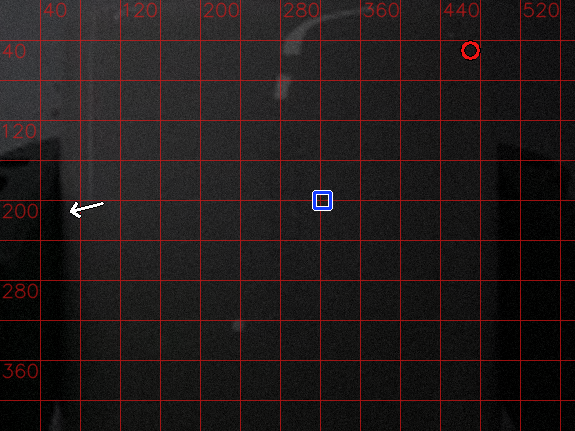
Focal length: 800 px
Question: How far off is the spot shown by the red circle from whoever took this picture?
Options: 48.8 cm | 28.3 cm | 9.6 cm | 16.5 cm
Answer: 9.6 cm

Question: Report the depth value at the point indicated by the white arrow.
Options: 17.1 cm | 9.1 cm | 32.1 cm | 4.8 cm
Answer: 9.1 cm

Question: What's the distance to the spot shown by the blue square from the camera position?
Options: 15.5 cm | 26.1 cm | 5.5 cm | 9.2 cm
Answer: 9.2 cm

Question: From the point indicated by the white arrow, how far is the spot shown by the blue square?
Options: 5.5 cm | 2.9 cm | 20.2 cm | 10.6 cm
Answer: 2.9 cm

